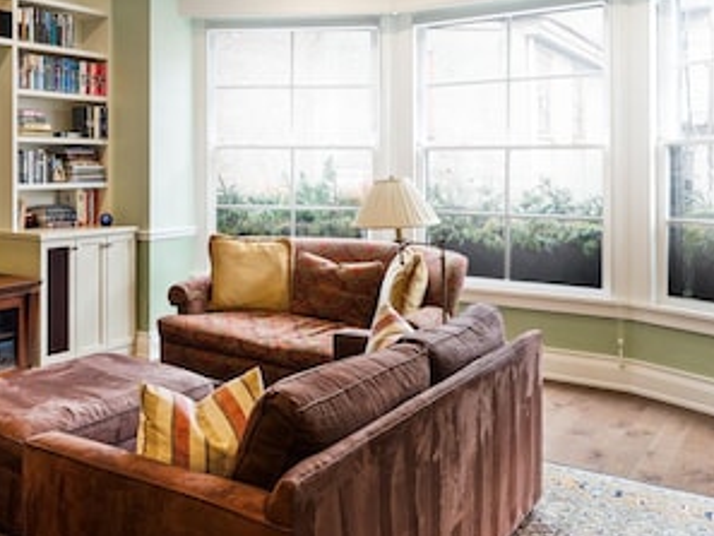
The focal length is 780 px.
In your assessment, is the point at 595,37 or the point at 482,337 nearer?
the point at 482,337

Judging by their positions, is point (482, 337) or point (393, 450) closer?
point (393, 450)

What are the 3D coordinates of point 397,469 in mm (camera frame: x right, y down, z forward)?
(81, 472, 1979)

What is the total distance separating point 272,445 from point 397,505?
1.30 ft

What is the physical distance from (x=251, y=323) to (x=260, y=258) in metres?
0.49

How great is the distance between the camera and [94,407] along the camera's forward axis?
278 centimetres

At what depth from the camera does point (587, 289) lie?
5150 millimetres

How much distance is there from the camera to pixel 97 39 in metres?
5.08

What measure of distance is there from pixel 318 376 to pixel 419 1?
3878 mm

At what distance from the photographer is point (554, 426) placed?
435 cm

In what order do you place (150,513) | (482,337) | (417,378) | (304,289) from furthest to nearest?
1. (304,289)
2. (482,337)
3. (417,378)
4. (150,513)

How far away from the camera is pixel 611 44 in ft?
15.9

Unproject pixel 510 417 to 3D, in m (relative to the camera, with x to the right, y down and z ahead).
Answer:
(0.48, 0.47, 2.78)

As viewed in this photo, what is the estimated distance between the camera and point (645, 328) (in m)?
4.94

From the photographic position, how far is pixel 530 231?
5.27 metres

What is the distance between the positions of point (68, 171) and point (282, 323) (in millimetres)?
1870

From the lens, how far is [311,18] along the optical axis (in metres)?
5.30

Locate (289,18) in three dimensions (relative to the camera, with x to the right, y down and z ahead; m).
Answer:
(-0.46, -1.73, 5.26)

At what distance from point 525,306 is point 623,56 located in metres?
1.61

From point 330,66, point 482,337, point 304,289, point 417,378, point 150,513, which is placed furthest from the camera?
point 330,66

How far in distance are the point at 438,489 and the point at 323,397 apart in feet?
1.85

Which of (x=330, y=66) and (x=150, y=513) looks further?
(x=330, y=66)

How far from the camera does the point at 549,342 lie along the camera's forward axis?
5.23 meters
